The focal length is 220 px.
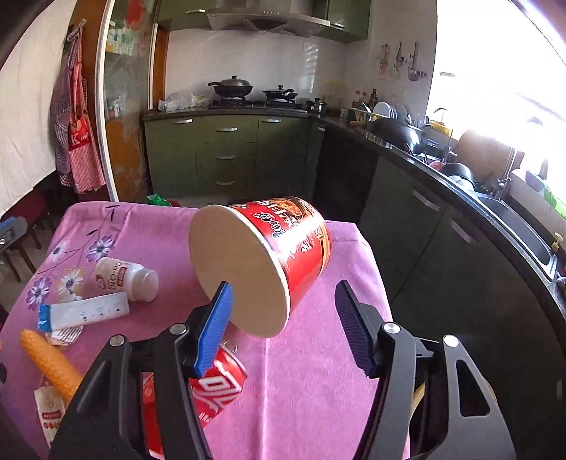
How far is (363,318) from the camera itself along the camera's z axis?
0.081 metres

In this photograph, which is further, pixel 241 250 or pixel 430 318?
pixel 430 318

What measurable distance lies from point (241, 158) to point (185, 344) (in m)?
1.659

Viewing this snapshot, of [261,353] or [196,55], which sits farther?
[196,55]

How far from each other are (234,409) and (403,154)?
90.9 centimetres

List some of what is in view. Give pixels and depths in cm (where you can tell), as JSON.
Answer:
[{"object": "sink", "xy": [512, 226]}, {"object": "red noodle cup", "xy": [268, 255], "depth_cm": 14.6}, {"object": "orange foam sleeve", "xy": [49, 364]}, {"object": "red cola can", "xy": [215, 393], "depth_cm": 11.6}]

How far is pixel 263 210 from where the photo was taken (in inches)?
7.02

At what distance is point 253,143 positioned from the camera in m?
1.531

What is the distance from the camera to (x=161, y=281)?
0.249m

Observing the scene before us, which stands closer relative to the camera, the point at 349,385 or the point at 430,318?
the point at 349,385

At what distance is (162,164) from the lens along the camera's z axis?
1463mm

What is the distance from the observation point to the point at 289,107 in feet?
5.111

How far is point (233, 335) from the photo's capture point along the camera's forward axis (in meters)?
0.207

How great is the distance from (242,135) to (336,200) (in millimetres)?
841

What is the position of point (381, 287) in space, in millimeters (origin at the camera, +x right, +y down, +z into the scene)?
(140, 77, 276)

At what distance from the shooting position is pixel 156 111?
1308mm

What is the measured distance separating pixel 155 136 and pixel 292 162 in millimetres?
1108

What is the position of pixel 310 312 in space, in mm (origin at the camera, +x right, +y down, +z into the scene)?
(34, 93, 241)
